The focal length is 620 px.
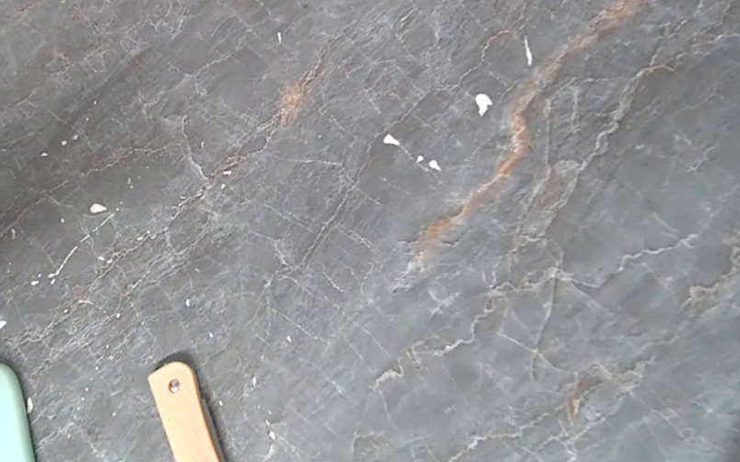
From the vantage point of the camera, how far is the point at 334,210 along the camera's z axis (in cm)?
31.2

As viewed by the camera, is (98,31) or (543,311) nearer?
(543,311)

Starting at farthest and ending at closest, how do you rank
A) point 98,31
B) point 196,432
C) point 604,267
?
point 98,31
point 604,267
point 196,432

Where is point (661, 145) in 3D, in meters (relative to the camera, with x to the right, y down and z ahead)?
(0.128, -0.037, 0.315)

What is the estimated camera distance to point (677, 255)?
301 millimetres

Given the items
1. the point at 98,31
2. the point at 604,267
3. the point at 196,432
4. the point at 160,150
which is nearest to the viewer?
the point at 196,432

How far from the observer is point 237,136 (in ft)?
1.07

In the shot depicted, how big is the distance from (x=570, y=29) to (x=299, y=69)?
137 mm

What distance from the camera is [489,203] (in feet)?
1.02

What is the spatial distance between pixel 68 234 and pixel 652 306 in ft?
0.93

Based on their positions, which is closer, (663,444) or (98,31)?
(663,444)

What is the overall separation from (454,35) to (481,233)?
10.1 centimetres

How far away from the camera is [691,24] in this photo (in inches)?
13.01

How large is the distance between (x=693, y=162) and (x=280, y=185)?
18.8 centimetres

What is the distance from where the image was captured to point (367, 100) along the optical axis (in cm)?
32.8

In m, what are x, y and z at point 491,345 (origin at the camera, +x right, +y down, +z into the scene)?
(0.050, 0.047, 0.293)

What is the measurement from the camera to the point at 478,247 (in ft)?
1.00

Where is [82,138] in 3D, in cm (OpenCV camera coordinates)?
(-16.6, -5.0, 33.0)

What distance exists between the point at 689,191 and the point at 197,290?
0.755ft

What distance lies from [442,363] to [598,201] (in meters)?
0.10

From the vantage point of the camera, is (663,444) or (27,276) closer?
(663,444)

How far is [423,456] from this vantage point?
281 mm

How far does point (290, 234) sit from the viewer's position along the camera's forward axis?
1.018 feet
